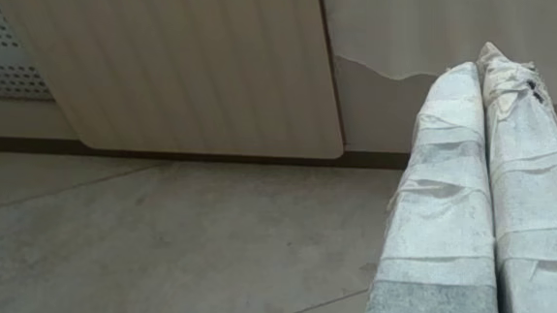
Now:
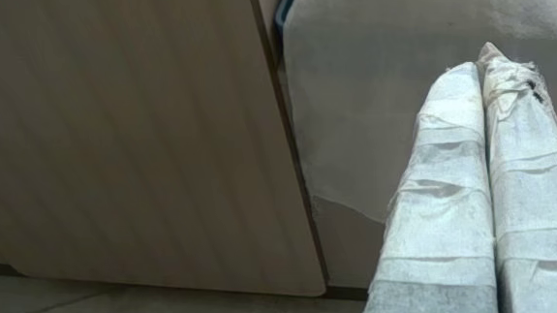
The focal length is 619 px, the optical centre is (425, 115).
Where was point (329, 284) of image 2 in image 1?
[347, 148]
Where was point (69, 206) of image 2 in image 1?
[135, 71]
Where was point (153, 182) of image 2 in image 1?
[207, 43]
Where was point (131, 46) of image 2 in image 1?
out of view
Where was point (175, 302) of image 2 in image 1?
[216, 171]
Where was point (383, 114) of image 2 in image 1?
out of view
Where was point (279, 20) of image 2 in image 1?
out of view
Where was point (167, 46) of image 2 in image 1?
out of view
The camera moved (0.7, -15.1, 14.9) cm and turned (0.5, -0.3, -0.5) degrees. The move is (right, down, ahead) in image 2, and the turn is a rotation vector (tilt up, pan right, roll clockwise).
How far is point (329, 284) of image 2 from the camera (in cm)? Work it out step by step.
Match in image 1: (347, 148)
Lens distortion: small
With the camera's turn undone = (347, 148) rotated by (-0.5, 0.3, 0.5) degrees = (350, 153)
Parallax in y = 153 - 284 = -131 px
Pixels from centre = 153 - 115 = 38 px
Depth = (focal length * move down - pixels from centre * move ahead) / parallax = (619 * (-15.1) - 38 * 14.9) / (-131) = (-9346.9 - 566.2) / (-131) = -9913.1 / (-131) = 75.7 cm
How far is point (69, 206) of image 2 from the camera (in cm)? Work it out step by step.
Match in image 1: (135, 71)
Lens distortion: small
With the camera's turn undone = (135, 71) rotated by (-0.5, 0.3, 0.5) degrees = (139, 74)
Parallax in y = 74 - 206 = -132 px
Pixels from centre = 74 - 115 = -41 px
Depth = (focal length * move down - pixels from centre * move ahead) / parallax = (619 * (-15.1) - (-41) * 14.9) / (-132) = (-9346.9 - (-610.9)) / (-132) = -8736 / (-132) = 66.2 cm
